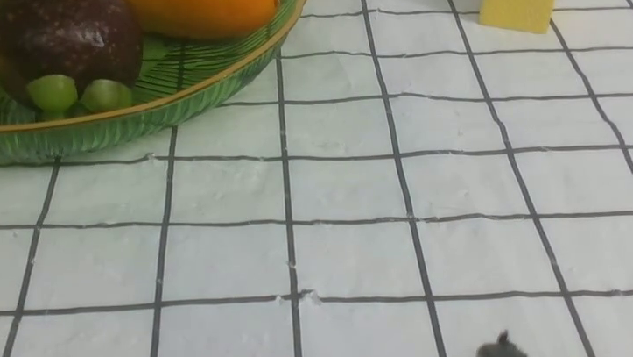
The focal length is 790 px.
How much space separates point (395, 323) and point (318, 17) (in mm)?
200

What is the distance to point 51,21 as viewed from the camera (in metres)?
0.316

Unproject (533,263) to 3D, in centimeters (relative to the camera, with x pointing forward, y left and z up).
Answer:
(29.1, -7.8, -3.1)

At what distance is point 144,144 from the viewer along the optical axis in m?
0.341

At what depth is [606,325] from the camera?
0.270 meters

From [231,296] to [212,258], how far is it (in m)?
0.020

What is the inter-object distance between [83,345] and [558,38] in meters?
0.272

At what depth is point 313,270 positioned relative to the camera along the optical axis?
0.946ft

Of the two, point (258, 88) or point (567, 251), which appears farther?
point (258, 88)

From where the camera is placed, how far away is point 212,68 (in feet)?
1.246

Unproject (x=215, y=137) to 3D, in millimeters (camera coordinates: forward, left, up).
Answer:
(344, 44, 18)

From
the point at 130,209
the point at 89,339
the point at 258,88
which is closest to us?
the point at 89,339

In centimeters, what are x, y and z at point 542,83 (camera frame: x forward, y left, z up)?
(37.4, -10.4, 4.3)

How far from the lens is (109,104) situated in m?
0.330

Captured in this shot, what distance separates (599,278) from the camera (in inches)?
11.24

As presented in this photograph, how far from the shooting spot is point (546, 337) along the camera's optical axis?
267 mm

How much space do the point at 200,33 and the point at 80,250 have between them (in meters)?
0.139

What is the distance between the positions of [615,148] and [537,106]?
4.0 centimetres

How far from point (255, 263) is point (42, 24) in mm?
129

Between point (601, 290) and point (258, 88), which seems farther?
point (258, 88)

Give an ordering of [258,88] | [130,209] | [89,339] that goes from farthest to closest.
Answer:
[258,88] → [130,209] → [89,339]

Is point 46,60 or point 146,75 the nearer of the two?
point 46,60

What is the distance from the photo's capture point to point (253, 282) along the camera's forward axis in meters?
0.284
